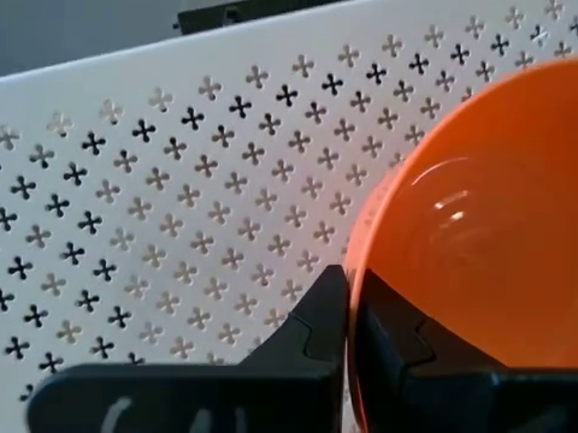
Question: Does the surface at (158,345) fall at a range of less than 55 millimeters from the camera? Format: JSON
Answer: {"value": false}

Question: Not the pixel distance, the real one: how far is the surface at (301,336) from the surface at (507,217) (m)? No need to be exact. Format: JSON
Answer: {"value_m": 0.10}

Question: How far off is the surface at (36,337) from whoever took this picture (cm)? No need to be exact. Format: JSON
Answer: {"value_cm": 13}

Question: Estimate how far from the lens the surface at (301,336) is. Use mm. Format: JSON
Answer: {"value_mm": 65}

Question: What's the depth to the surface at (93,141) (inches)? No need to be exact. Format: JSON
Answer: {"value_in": 5}

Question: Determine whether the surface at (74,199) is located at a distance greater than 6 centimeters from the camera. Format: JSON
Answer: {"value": true}

